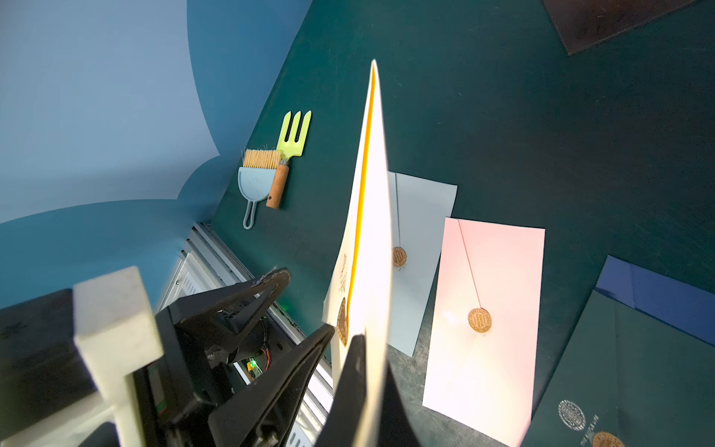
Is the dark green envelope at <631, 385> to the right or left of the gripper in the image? right
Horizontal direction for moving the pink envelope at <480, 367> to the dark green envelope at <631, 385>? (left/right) right
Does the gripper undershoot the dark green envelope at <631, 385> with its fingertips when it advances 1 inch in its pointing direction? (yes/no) yes
